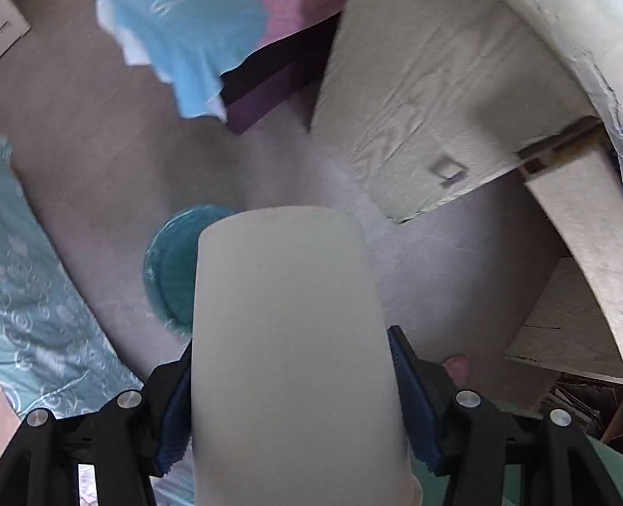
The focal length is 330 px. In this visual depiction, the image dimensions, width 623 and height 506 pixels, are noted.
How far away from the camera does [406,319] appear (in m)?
0.877

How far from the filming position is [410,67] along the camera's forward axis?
15.43 inches

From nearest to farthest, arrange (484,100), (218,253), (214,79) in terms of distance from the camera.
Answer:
(218,253) < (484,100) < (214,79)

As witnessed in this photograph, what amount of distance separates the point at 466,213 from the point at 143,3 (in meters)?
0.995

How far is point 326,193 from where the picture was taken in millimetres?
879

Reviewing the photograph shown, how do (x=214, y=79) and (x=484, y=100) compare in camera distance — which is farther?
(x=214, y=79)

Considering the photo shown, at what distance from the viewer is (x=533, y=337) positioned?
34.12 inches

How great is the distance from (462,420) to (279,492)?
0.162ft

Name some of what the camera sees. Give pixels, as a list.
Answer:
- teal bin (171, 270)

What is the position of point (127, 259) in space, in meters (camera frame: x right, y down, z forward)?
(-0.483, 0.014, 0.780)

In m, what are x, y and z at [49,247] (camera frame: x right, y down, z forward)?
(-0.745, -0.026, 0.737)

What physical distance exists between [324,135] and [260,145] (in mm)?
176

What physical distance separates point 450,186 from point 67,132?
104.6 cm

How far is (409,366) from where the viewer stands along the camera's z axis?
0.313 feet

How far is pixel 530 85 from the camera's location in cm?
26.6

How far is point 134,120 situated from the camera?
815 millimetres

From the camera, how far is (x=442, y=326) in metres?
0.894

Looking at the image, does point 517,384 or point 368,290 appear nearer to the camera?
point 368,290
